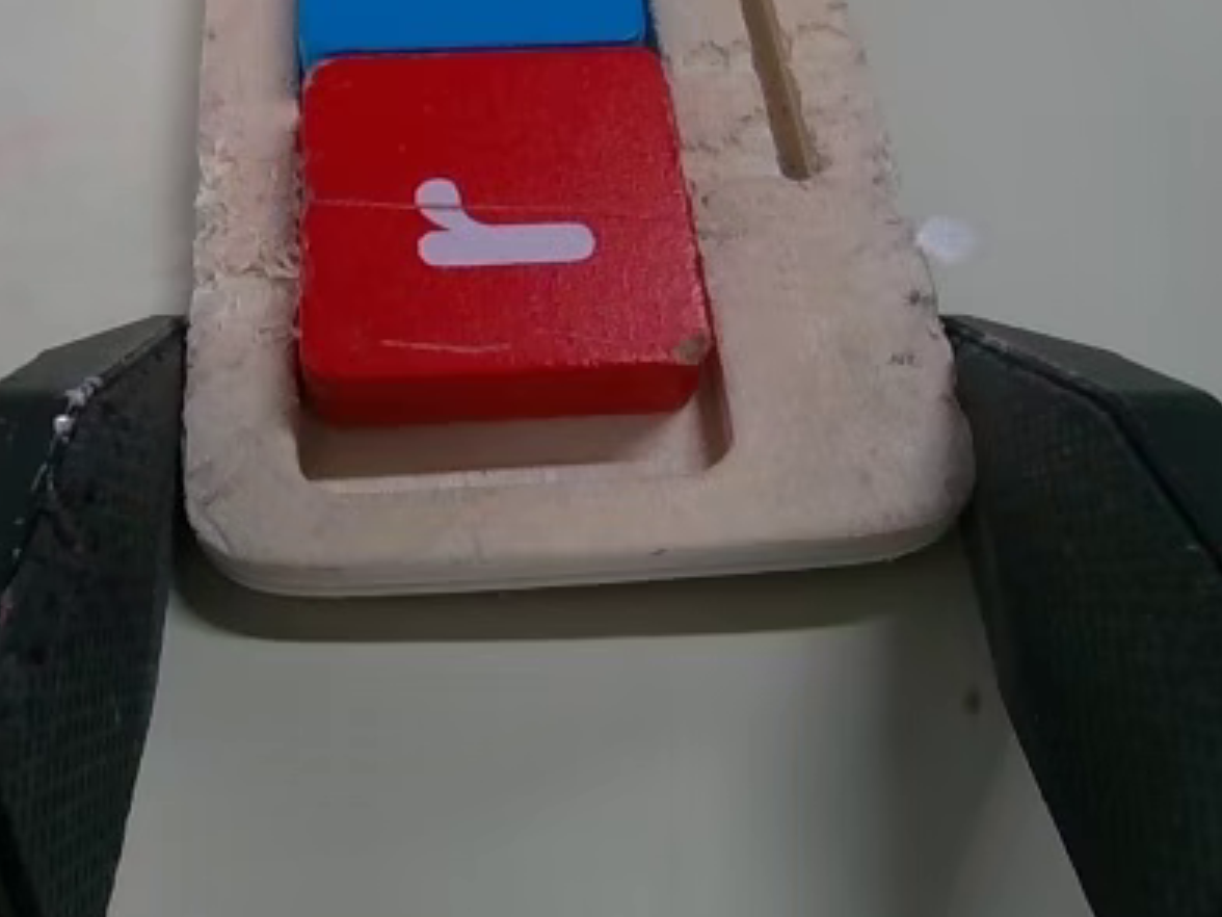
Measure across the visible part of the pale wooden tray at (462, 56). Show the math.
Physical size ~ 6.0 cm
Endpoints: (204, 56), (861, 56)
Size in the image = 861 - 204 = 657 px
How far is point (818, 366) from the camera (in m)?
0.095
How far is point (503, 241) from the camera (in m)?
0.095
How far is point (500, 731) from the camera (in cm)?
8.7
